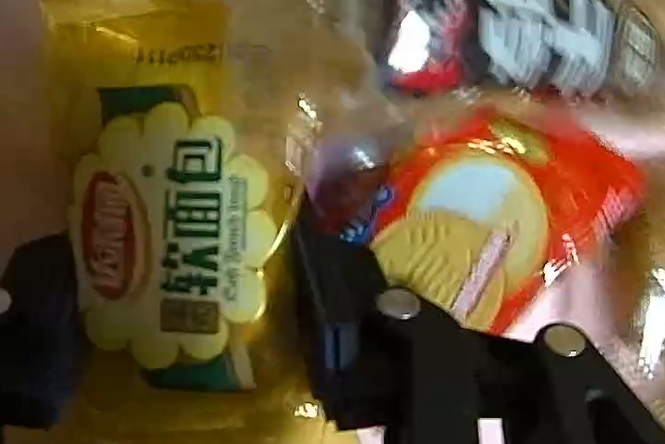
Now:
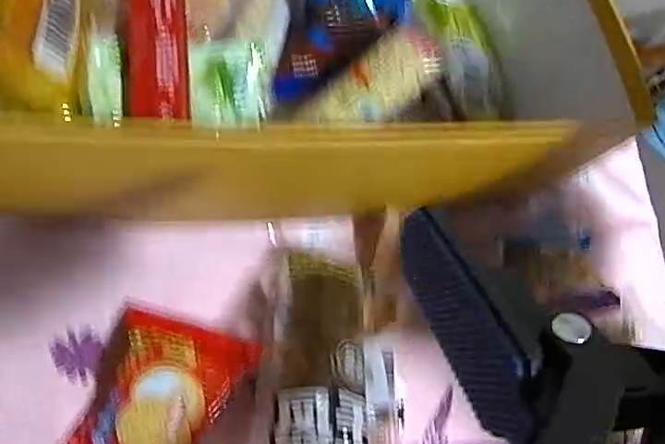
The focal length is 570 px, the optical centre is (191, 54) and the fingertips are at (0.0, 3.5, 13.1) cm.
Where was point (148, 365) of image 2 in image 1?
[450, 152]
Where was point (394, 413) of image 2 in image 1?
out of view
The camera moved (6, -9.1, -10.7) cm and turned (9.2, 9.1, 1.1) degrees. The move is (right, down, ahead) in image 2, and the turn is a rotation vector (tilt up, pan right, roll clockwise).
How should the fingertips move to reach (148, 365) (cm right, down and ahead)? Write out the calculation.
In image 1: (450, 152)
Lens distortion: too large to triangulate
Estimated depth ≈ 21.8 cm
Right of the camera ≈ -1.8 cm
Down from the camera ≈ 13.4 cm
From the fingertips = (right, down, depth) - fingertips = (-1.8, 13.4, 21.8) - (0.0, 3.5, 13.1) = (-1.8, 9.9, 8.7) cm
Between the fingers? no
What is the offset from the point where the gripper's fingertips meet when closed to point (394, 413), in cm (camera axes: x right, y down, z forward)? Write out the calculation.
In image 1: out of view, so can't triangulate
Estimated depth ≈ 22.8 cm
Right of the camera ≈ 10.1 cm
Down from the camera ≈ 17.8 cm
From the fingertips = (right, down, depth) - fingertips = (10.1, 17.8, 22.8) - (0.0, 3.5, 13.1) = (10.1, 14.3, 9.7) cm
Between the fingers? no
